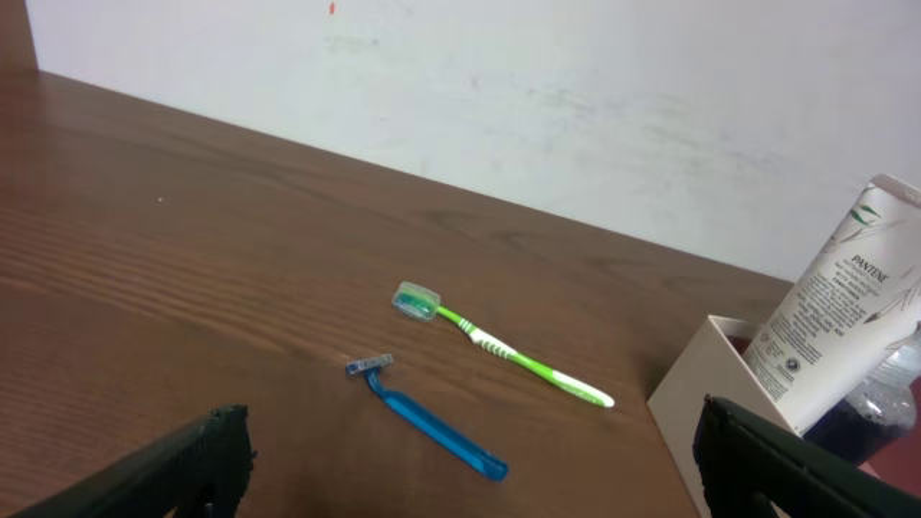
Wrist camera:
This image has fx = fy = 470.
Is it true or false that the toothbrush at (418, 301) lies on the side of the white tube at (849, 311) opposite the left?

false

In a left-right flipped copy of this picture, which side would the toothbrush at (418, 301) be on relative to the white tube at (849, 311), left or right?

right

